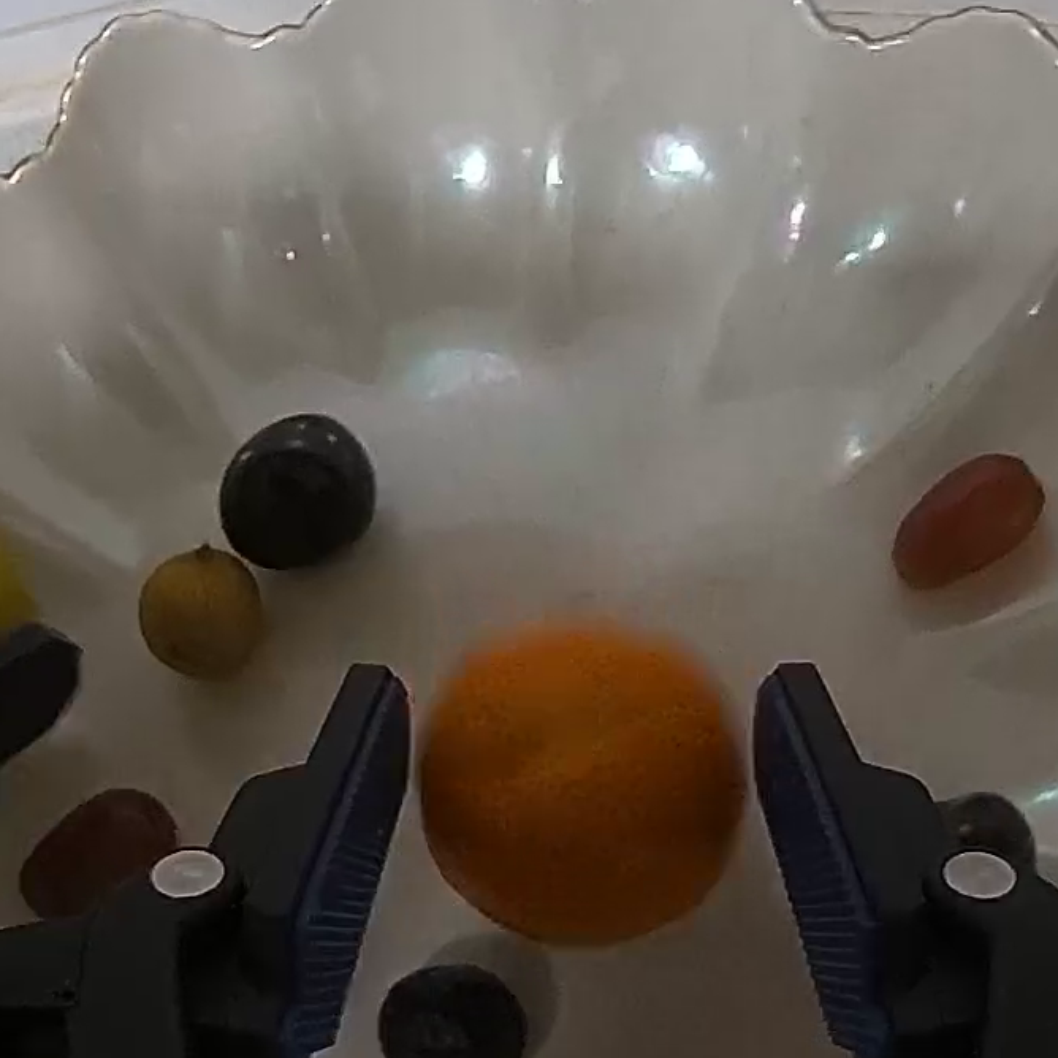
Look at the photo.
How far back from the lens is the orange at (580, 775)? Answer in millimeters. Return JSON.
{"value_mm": 99}

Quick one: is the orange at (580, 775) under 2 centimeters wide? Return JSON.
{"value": false}

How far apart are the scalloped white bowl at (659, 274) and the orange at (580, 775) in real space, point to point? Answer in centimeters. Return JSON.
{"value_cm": 11}

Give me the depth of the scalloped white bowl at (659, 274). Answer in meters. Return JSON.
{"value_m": 0.19}

